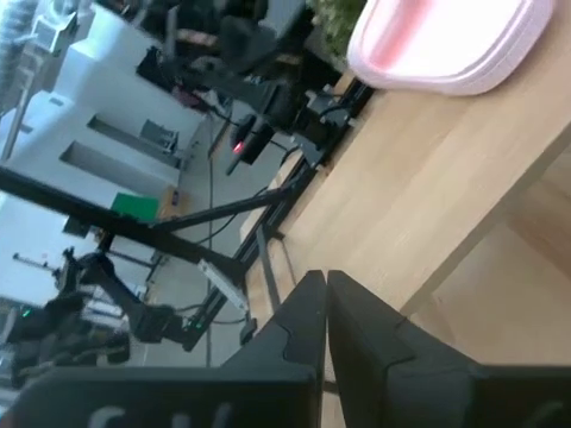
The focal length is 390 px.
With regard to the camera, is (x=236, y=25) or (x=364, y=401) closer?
(x=364, y=401)

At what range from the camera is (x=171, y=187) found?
5.293 meters

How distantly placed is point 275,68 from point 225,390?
1.756 feet

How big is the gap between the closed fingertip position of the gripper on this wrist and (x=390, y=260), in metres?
0.187

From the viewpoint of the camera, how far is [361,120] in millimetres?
730

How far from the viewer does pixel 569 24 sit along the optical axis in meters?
0.229

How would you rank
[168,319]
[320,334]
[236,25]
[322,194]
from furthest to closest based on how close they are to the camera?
[168,319], [236,25], [322,194], [320,334]

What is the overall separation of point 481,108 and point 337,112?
0.529m

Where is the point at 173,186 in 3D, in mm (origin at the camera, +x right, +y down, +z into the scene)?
(-1518, -378, 5291)

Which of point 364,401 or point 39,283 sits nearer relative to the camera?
point 364,401

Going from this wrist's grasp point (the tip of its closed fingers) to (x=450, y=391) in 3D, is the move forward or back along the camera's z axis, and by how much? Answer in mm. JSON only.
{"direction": "back", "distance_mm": 67}

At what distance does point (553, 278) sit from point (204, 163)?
5.218 meters

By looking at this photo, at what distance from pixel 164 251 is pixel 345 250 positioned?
0.599m

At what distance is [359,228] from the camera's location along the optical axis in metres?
0.333

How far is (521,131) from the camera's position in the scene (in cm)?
22.9

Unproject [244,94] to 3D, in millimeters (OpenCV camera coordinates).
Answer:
(-74, -217, 708)

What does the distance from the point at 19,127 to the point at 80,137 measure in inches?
24.41

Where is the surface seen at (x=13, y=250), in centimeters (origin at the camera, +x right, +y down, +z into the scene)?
(-321.7, 43.0, 462.7)

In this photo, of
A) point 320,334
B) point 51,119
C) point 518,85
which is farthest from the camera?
point 51,119

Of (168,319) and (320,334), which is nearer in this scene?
(320,334)

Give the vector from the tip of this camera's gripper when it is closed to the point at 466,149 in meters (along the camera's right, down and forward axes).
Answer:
(0.111, -0.064, 0.153)

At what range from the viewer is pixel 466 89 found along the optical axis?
266 millimetres

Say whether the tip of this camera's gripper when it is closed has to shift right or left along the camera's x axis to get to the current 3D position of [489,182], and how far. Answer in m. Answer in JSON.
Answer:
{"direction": "right", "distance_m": 0.113}

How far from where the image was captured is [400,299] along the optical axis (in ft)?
0.853

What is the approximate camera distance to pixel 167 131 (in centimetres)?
525.5

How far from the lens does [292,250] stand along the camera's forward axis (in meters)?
0.431

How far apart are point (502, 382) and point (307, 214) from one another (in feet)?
1.299
